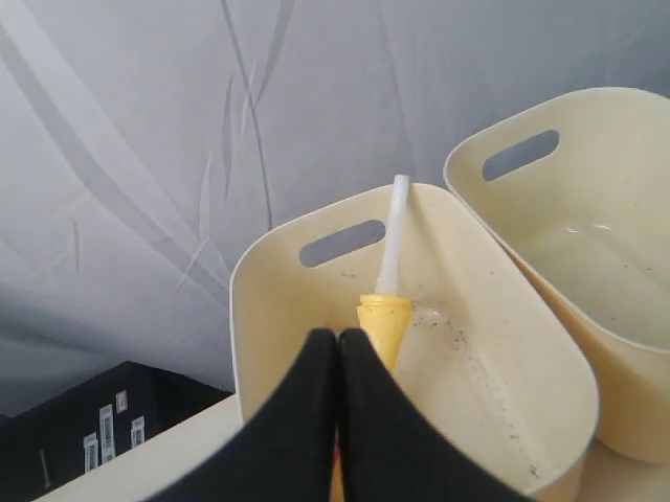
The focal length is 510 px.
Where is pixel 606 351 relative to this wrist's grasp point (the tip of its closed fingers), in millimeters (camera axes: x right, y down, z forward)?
(144, 35, 158)

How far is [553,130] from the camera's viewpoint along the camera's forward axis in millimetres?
456

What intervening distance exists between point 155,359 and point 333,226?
392 mm

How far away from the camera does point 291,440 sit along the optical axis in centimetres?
7.2

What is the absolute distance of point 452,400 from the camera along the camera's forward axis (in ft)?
1.385

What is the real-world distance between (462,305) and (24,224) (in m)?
0.411

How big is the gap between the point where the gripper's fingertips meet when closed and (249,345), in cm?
23.9

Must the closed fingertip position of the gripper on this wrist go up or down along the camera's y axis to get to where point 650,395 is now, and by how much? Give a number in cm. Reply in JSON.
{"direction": "down", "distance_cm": 5.9}

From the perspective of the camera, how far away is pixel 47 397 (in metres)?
0.757

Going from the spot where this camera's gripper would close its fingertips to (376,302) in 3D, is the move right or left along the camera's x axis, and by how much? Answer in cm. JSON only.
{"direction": "right", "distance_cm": 2.9}

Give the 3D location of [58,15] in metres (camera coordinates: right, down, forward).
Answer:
(-0.208, -0.160, 0.392)

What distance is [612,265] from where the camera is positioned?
470mm

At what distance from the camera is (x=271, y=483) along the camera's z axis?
0.061 meters

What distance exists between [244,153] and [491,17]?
283 mm

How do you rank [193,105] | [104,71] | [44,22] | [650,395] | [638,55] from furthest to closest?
[638,55], [193,105], [104,71], [44,22], [650,395]

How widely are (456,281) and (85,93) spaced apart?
345 millimetres

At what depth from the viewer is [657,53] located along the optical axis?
62.8cm

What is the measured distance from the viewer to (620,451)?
0.341 meters

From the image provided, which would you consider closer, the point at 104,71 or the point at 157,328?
the point at 104,71

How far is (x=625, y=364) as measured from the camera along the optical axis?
0.274 m

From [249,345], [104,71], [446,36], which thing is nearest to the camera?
[249,345]

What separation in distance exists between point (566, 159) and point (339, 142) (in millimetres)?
219

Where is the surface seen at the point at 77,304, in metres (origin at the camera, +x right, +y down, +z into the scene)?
(-0.282, 0.085, 0.574)

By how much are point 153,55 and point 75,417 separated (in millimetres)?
565

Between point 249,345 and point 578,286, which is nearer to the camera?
point 249,345

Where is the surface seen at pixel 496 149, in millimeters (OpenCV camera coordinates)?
(140, -68, 446)

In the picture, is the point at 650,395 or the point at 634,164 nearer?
the point at 650,395
